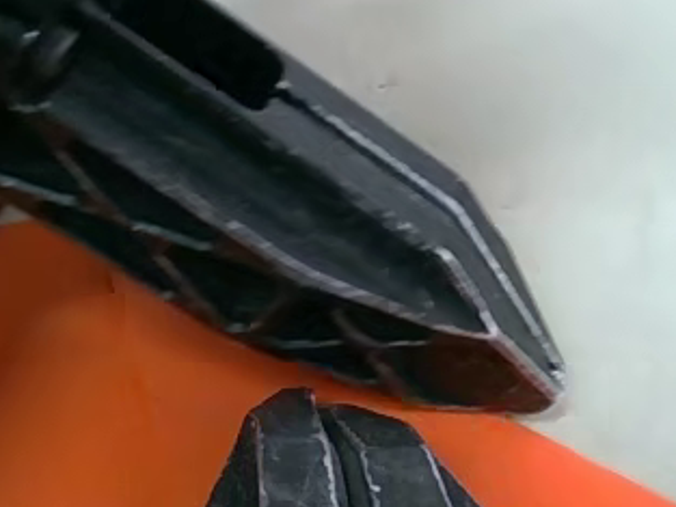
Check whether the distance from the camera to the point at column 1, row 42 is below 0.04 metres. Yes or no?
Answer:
No.
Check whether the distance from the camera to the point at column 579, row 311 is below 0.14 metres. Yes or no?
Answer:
Yes.
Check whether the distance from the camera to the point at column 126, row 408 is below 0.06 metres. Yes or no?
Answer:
No.
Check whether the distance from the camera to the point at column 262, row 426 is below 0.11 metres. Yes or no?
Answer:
Yes.
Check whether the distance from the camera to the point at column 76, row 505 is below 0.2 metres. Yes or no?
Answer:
Yes.
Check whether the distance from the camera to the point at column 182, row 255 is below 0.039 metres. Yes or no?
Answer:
No.
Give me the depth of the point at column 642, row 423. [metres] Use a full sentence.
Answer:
In this image, the depth of the point at column 642, row 423 is roughly 0.104 metres.
